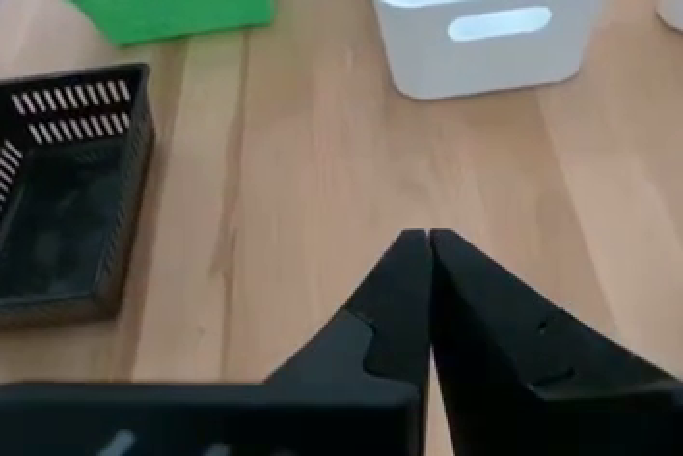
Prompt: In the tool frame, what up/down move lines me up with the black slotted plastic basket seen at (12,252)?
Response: 12.4 cm down

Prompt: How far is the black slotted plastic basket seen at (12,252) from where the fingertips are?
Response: 32.4 cm

